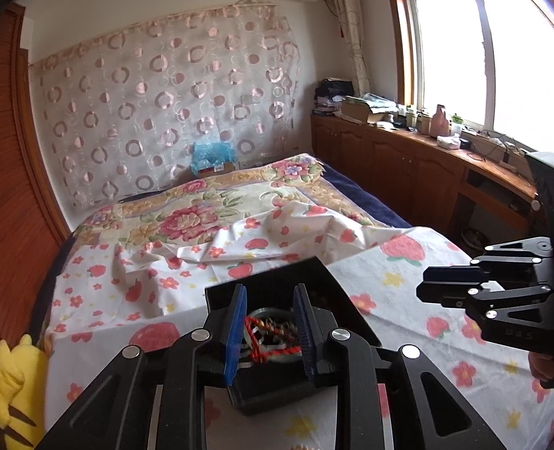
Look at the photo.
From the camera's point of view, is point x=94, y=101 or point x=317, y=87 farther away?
Point x=317, y=87 is deeper.
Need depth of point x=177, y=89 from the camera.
It's about 1.49 m away.
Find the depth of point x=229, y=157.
Its depth is about 1.85 m.
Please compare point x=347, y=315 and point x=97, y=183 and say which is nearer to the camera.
Point x=347, y=315, by the look of it.
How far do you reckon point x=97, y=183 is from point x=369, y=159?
Estimated: 2.20 m.
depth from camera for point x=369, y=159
I'd estimate 1.58 m.
